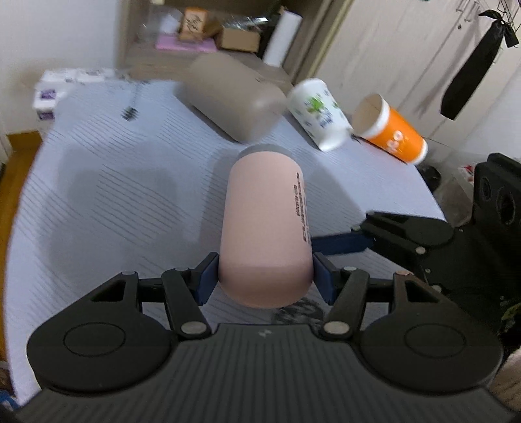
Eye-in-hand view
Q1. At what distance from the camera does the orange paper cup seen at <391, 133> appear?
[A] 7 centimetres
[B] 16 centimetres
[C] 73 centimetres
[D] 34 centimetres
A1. D

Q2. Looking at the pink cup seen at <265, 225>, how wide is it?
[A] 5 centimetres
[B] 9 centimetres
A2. A

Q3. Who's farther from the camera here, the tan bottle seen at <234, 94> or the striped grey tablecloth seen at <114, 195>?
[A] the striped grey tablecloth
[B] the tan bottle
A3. B

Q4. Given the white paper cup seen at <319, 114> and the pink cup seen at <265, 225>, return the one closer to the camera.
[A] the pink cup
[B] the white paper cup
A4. A

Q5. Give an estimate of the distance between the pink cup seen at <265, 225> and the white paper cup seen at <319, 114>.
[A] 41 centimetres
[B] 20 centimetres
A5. B

